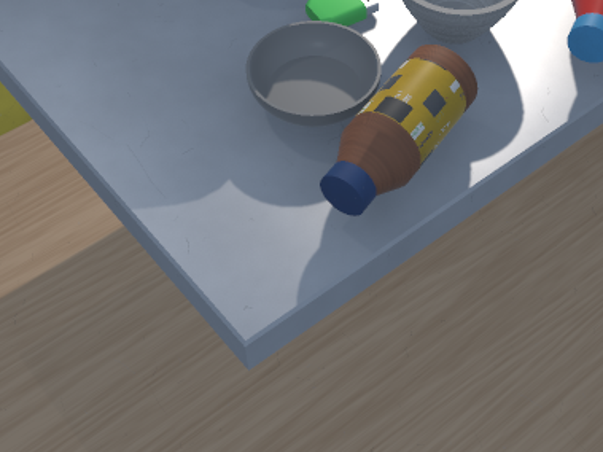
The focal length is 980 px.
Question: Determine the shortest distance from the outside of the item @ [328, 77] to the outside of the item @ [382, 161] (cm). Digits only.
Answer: 0.5

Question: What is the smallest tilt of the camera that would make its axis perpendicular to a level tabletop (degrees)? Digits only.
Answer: 37

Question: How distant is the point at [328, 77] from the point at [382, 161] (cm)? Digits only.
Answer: 10.9

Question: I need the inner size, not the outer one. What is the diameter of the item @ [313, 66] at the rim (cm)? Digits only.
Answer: 8.1

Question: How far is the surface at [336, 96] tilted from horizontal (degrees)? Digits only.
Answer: 0

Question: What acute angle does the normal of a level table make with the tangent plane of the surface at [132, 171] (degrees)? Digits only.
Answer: 90

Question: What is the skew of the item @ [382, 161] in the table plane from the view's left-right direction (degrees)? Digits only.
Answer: 55

